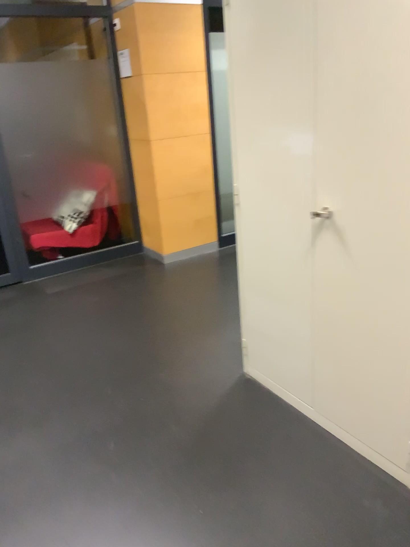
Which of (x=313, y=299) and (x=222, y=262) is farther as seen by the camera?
(x=222, y=262)

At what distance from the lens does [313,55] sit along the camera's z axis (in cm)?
151

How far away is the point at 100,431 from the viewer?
2059 mm

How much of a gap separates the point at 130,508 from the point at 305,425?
0.80 metres

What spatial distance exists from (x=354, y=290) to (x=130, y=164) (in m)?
3.03

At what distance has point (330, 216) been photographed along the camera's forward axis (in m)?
1.63

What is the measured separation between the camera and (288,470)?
69.3 inches

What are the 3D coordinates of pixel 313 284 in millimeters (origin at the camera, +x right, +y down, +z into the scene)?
(434, 66, 1802)

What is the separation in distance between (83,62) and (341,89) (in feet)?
9.96

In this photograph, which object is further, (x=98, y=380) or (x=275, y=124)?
(x=98, y=380)

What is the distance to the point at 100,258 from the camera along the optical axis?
4.23 m

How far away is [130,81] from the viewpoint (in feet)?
12.3

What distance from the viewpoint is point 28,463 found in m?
1.91

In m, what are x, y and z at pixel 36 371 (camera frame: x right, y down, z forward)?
(-0.94, 0.59, 2.56)

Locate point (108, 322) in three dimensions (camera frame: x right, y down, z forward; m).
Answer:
(-0.64, 0.37, 3.09)

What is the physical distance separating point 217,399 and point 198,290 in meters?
1.36

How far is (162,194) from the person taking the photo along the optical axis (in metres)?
3.96

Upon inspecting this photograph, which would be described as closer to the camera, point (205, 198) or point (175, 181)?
point (175, 181)

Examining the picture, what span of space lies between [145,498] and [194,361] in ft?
3.09

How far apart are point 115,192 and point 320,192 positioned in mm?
2970

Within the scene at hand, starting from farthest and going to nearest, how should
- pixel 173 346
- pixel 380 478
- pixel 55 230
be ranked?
pixel 55 230 → pixel 173 346 → pixel 380 478

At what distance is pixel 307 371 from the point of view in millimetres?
1975

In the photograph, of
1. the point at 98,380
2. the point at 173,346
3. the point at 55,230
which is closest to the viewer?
the point at 98,380
